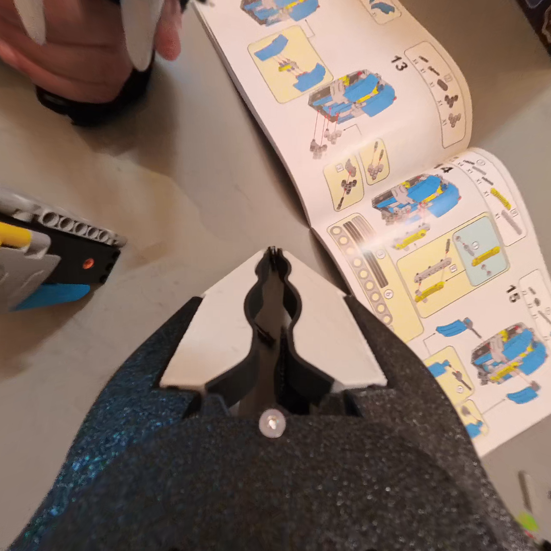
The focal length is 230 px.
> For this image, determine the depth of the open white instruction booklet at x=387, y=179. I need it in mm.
155 millimeters
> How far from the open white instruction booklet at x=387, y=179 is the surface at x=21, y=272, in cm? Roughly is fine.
20 centimeters
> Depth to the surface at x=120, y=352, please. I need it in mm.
147 millimeters
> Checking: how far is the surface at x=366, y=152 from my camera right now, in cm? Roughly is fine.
15 centimeters
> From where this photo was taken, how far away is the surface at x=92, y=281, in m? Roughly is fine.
0.14 meters
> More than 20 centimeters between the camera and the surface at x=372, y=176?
no
